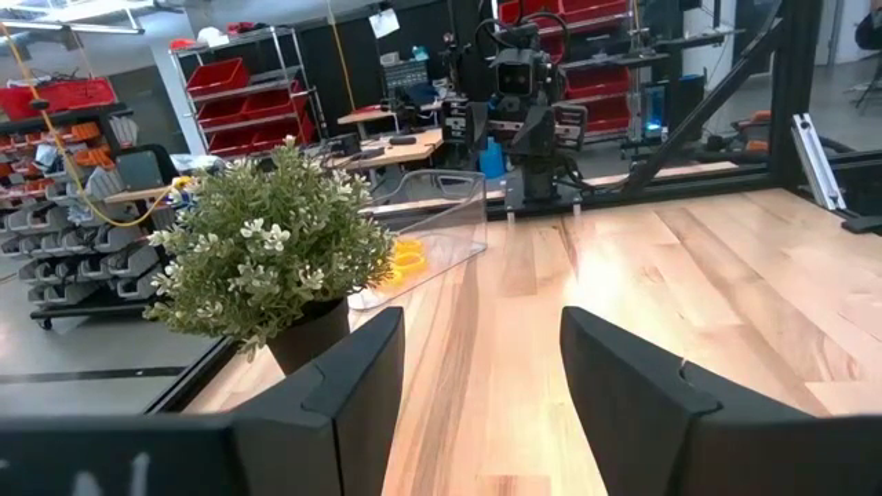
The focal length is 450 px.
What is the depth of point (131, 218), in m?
2.509
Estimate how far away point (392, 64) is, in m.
4.227
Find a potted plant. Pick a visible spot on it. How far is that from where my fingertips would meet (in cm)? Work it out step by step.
Where the fingertips would meet: pixel (486, 329), depth: about 11.0 cm
Potted plant: pixel (277, 248), depth: about 31.1 cm
Forward = object depth - fingertip depth = 31.1 - 11.0 = 20.1 cm
Right of the fingertips: about -12.7 cm
Down from the fingertips: about -2.1 cm
Distance = sqrt(forward^2 + right^2 + down^2) = sqrt(20.1^2 + (-12.7)^2 + (-2.1)^2) = 23.9 cm
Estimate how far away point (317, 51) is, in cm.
431.0
